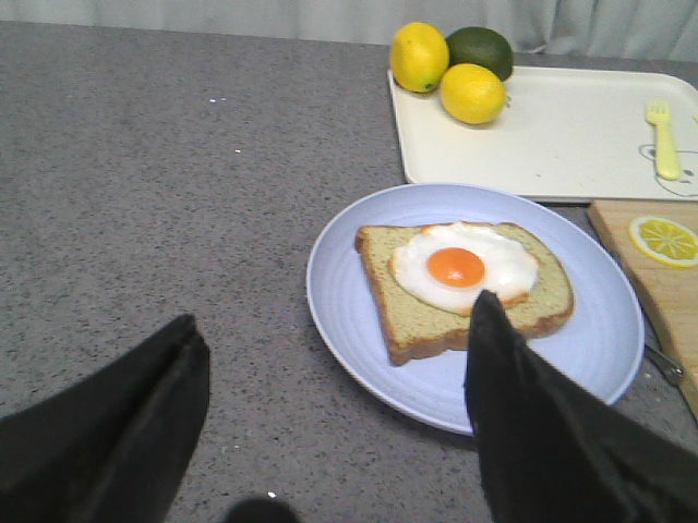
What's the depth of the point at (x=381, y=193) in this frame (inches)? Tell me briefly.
In this image, the depth of the point at (x=381, y=193) is roughly 17.1 inches.
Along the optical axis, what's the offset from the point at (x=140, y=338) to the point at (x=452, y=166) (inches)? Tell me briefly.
With the point at (x=140, y=338) set to zero depth, the point at (x=452, y=166) sits at 6.8 inches.
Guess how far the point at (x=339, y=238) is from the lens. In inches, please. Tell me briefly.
Looking through the camera, the point at (x=339, y=238) is about 16.1 inches away.
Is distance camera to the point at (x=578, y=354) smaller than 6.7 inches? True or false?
False.
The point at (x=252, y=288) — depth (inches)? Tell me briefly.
The estimated depth of the point at (x=252, y=288) from the camera is 15.4 inches.
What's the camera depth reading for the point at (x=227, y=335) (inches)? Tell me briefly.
The camera sees the point at (x=227, y=335) at a depth of 14.2 inches.
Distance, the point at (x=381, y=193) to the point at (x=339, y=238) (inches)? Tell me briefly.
As the crow flies, the point at (x=381, y=193) to the point at (x=339, y=238) is 2.2 inches.
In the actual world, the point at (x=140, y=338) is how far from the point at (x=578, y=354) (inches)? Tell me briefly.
From the point at (x=140, y=338) to the point at (x=578, y=354) it is 11.4 inches.
